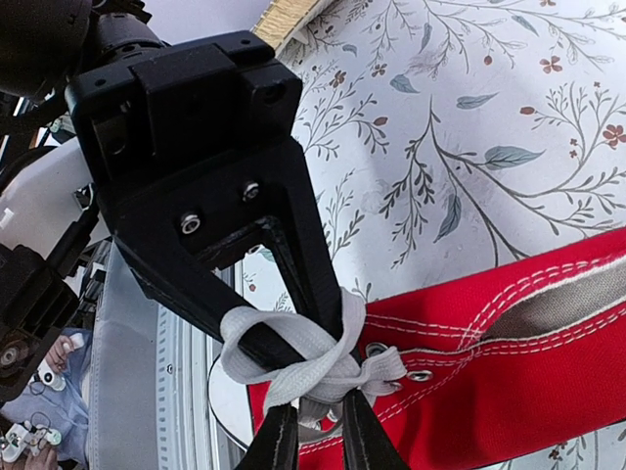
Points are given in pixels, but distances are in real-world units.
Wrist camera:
the spot at pixel (275, 273) → the spot at pixel (553, 117) length ... 20.4 centimetres.
estimated depth of the spot at pixel (430, 122) ... 18.7 centimetres.
closer to camera (the spot at pixel (288, 379) vs the spot at pixel (275, 273)) ... The spot at pixel (288, 379).
3D distance between the spot at pixel (202, 428) and the spot at pixel (430, 122) ... 29.2 centimetres.
real distance the spot at pixel (513, 385) to the spot at pixel (51, 296) ... 14.5 centimetres.
which farther the spot at pixel (553, 117) or the spot at pixel (513, 385) ... The spot at pixel (553, 117).
far object the spot at pixel (202, 428) vs the spot at pixel (51, 296) ... The spot at pixel (202, 428).
